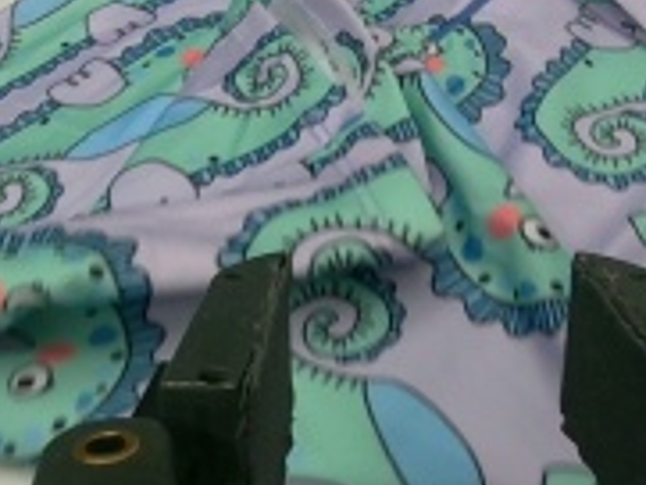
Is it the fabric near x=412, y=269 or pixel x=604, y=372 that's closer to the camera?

pixel x=604, y=372

